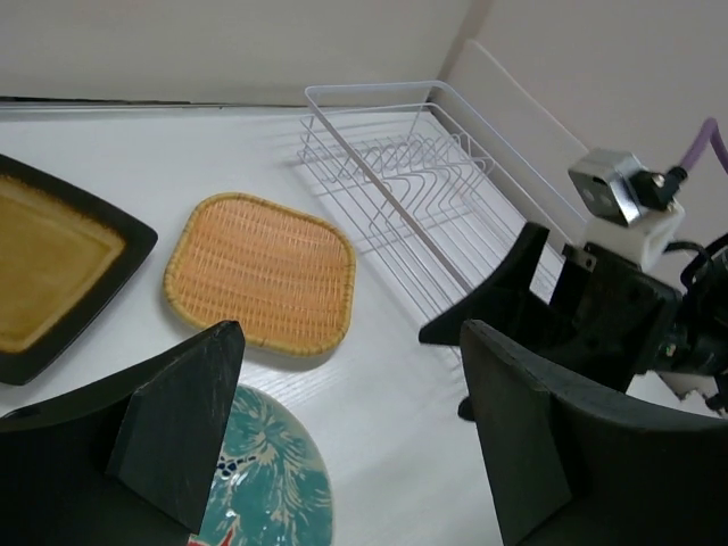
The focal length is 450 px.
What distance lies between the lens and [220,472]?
36.5 centimetres

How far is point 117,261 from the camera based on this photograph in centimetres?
43.1

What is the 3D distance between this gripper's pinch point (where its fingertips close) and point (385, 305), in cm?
41.4

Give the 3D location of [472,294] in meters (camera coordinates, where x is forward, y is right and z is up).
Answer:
(0.325, 0.077, -0.011)

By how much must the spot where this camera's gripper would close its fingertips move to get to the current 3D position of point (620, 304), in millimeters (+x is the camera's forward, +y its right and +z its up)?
(88, 142, 3)

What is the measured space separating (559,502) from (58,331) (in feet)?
1.368

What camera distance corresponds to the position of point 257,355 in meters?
0.452

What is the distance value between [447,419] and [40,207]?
47.5cm

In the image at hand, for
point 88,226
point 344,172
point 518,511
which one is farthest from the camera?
point 344,172

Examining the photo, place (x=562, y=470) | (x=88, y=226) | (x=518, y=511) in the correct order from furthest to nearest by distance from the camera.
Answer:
(x=88, y=226), (x=518, y=511), (x=562, y=470)

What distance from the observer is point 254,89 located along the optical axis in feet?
2.288

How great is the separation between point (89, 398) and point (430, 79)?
95.5 cm

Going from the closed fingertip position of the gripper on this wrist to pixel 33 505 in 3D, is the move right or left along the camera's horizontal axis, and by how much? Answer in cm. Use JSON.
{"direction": "left", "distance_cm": 4.0}

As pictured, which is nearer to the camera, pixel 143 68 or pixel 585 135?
pixel 143 68

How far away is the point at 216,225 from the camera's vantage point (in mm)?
506

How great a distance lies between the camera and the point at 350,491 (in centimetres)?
41.0

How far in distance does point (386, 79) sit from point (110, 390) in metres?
0.861

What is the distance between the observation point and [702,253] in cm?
28.0

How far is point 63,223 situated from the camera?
0.433m

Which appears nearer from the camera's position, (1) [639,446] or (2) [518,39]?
(1) [639,446]

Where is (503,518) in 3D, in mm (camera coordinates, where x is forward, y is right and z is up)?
(106, 33, -57)

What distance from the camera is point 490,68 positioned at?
0.844 m

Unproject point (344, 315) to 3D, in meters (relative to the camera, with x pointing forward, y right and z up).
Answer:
(0.500, -0.026, -0.040)

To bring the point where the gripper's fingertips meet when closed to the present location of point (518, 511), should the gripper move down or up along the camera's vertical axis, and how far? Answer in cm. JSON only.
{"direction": "down", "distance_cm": 3.4}

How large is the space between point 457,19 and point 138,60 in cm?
57.2

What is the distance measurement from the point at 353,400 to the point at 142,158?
0.386 meters

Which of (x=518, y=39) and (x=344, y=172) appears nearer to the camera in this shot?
(x=344, y=172)
